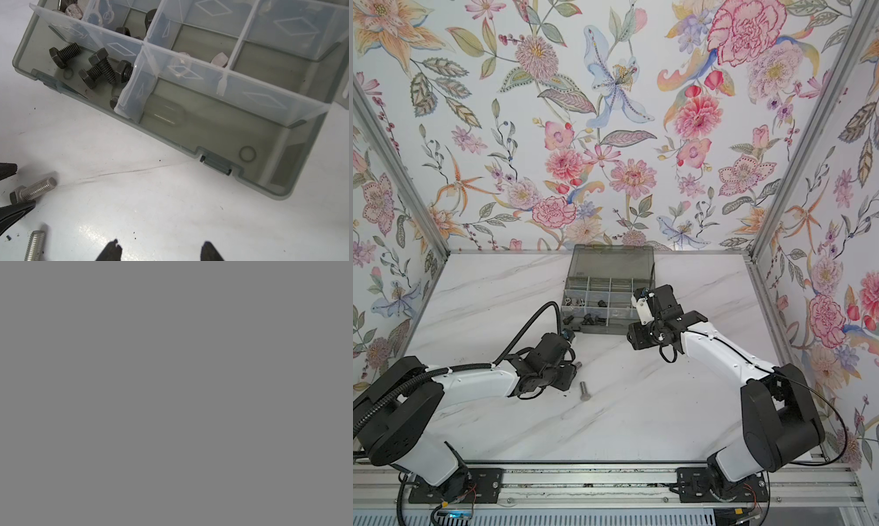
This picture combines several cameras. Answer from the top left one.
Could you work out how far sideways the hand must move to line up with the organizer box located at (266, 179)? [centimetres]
10.4 centimetres to the right
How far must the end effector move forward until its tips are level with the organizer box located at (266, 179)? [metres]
Approximately 0.077 metres
